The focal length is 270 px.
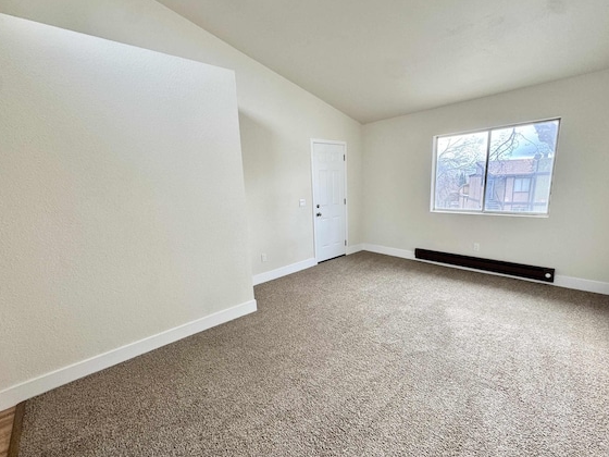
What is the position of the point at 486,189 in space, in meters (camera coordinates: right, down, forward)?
(2.67, -0.55, 4.02)

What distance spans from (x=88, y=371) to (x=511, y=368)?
3369 millimetres

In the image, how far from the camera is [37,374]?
203 centimetres

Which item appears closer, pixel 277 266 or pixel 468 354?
pixel 468 354

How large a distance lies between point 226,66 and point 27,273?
3.11 metres

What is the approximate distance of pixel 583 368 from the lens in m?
1.99

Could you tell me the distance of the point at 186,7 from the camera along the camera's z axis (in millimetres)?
3178

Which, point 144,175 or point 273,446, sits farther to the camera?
point 144,175

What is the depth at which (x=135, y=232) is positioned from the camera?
2.39 metres

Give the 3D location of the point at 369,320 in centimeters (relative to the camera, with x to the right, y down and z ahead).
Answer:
(69, 98, 287)

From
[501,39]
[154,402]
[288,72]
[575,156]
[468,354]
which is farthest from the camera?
[288,72]

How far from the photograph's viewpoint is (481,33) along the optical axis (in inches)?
106

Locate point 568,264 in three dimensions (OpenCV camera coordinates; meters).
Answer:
(3.31, 0.47, 3.39)

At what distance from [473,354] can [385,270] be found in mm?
2249

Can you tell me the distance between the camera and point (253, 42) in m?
3.54

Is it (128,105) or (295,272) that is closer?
(128,105)

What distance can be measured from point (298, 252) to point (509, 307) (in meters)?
2.93

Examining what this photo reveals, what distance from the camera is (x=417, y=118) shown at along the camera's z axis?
4.63 meters

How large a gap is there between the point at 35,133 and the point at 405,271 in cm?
446

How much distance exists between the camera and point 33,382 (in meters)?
2.01

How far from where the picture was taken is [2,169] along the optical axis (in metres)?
1.88

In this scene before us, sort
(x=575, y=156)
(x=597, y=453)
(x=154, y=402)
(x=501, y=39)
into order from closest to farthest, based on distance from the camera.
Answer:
(x=597, y=453) < (x=154, y=402) < (x=501, y=39) < (x=575, y=156)

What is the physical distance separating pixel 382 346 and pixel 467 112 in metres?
3.62
